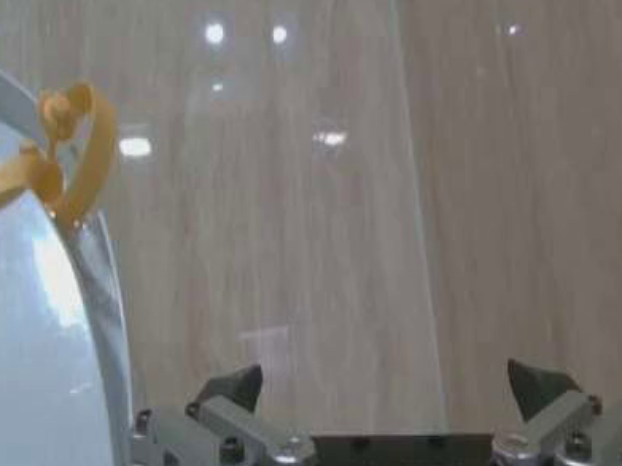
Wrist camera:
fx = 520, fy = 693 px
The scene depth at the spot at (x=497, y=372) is 54.7 centimetres.
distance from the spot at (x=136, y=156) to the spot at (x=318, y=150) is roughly 22.3 centimetres
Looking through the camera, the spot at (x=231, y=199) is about 64.7 centimetres away.
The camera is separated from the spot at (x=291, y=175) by 66.1 centimetres.
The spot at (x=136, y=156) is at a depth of 64.7 centimetres.
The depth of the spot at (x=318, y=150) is 67.3 centimetres.
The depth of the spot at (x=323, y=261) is 63.9 centimetres.
